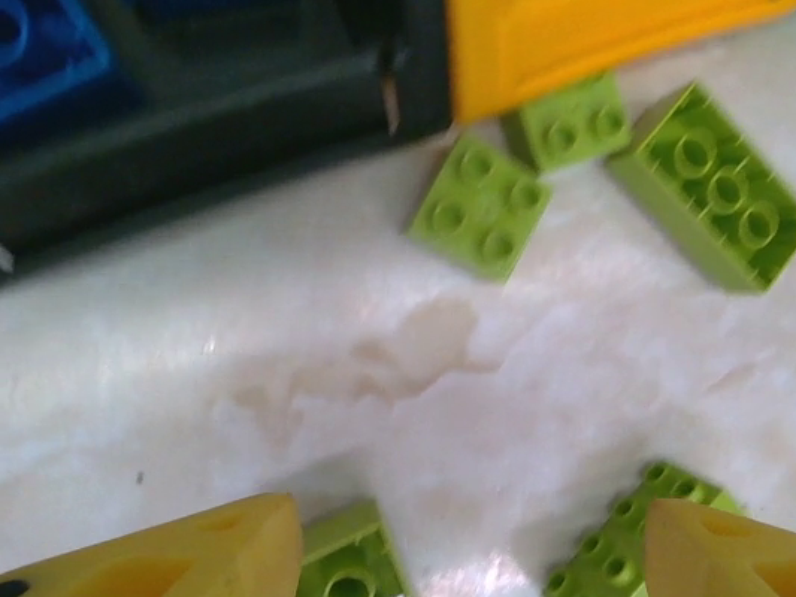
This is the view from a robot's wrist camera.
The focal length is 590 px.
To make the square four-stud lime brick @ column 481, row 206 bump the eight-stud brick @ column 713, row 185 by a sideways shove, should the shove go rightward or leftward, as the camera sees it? Rightward.
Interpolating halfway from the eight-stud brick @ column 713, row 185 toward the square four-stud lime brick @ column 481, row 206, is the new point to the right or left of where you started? Left.
